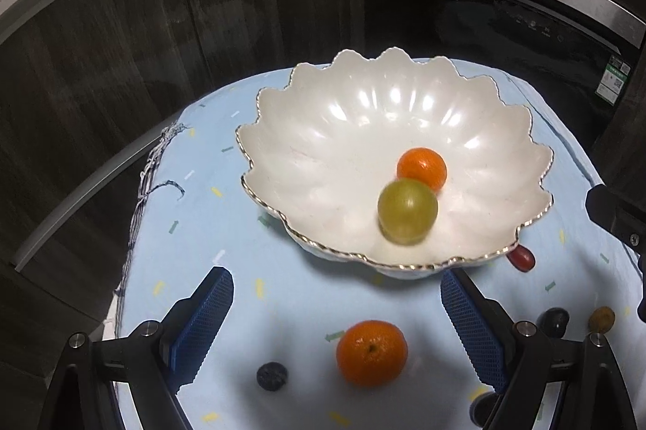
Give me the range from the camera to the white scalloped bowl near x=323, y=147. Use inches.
11.9 in.
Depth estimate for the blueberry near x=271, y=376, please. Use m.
0.161 m.
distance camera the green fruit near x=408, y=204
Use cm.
19.9 cm.
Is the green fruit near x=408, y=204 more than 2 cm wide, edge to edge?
Yes.
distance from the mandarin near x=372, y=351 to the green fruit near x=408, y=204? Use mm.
104 mm.
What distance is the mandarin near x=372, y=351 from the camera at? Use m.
0.151 m.
